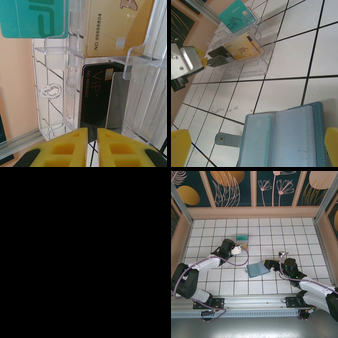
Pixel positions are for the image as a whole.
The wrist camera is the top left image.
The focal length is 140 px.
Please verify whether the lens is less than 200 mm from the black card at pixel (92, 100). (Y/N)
Y
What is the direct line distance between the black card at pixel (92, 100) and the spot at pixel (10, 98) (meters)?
About 0.429 m
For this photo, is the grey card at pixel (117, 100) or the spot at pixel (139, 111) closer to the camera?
The grey card at pixel (117, 100)
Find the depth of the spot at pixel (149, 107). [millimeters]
About 152 mm
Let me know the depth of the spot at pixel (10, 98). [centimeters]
About 47.0 cm
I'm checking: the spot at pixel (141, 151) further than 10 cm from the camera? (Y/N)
N
